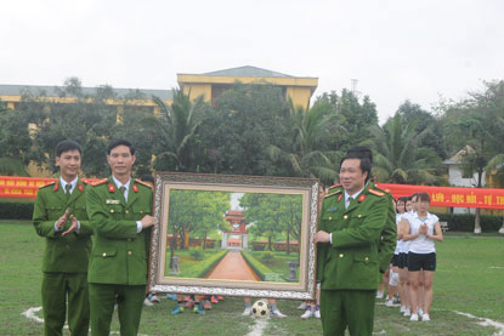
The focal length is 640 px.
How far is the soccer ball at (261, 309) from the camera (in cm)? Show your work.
Opposite edges: (260, 299), (260, 318)
True span ≈ 29.5 cm
Apparent span = 318 - 299 = 19 px
Depth = focal length * true span / apparent span = 640 * 29.5 / 19 = 993.7 cm
